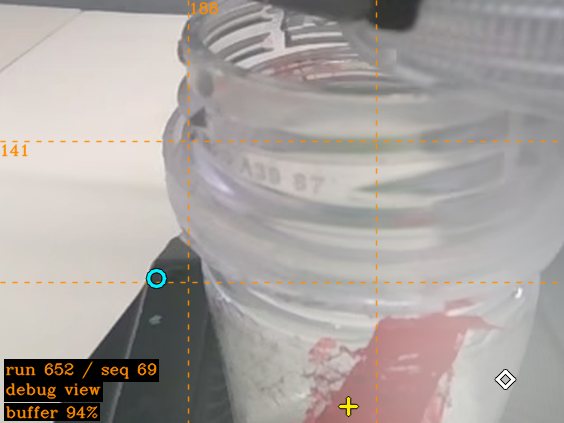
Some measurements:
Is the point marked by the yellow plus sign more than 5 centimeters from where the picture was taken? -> yes
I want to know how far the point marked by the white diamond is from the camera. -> about 6.6 centimeters
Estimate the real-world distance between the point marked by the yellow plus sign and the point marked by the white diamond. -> about 1.6 centimeters
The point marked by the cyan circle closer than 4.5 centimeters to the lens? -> no
